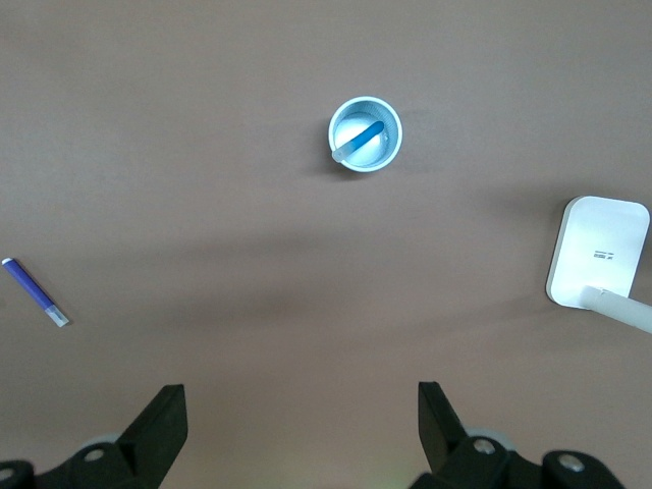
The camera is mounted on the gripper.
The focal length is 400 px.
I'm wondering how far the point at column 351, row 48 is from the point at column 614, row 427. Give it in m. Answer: 0.729
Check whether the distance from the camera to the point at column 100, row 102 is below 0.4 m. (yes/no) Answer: No
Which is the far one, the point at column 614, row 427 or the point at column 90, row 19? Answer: point at column 614, row 427
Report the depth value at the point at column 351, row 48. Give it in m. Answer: 0.551
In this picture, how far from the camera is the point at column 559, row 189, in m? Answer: 0.580
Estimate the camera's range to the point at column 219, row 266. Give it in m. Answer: 0.608
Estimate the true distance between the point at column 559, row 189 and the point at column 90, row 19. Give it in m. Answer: 0.718
